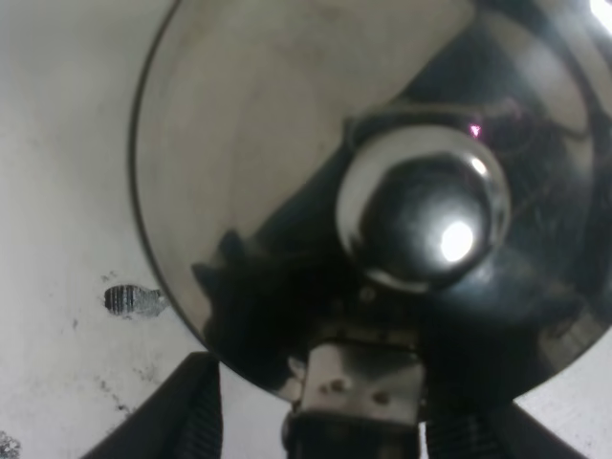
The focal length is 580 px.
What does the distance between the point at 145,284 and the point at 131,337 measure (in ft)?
0.06

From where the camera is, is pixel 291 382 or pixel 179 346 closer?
pixel 291 382

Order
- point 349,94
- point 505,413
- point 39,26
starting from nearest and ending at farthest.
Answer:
1. point 349,94
2. point 505,413
3. point 39,26

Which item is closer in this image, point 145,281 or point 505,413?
point 505,413

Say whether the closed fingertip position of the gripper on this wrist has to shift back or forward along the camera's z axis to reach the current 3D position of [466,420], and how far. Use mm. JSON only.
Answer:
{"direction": "back", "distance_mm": 26}

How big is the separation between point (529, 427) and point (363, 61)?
6.2 centimetres

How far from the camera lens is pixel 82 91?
165mm

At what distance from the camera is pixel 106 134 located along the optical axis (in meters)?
0.17

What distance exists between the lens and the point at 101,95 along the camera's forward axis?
0.542 ft

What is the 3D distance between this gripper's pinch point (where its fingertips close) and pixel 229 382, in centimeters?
6.7

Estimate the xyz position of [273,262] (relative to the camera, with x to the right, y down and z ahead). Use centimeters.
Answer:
(-0.5, 0.4, 7.4)

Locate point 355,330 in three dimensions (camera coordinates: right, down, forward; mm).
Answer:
(6, 13, 76)

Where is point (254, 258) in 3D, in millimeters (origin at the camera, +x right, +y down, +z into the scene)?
(-7, 3, 74)

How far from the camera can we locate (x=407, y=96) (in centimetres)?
6.7

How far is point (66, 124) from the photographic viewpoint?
167 mm

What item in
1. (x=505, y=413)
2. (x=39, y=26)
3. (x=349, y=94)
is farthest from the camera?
(x=39, y=26)

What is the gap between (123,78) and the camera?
164 mm

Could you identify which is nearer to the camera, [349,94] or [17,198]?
[349,94]

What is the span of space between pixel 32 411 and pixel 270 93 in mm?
163

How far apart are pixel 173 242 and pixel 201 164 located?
1.2 centimetres

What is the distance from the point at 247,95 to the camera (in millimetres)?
69

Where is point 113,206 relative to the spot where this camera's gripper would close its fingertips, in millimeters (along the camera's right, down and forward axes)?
(-62, -38, 48)

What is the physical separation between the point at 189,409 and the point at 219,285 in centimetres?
2.9

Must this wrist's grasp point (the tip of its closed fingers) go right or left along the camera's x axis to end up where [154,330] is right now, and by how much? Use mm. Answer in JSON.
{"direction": "left", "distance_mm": 52}

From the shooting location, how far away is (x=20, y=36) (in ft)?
0.53

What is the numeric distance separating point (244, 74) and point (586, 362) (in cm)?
15.2

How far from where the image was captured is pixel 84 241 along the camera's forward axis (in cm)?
17.4
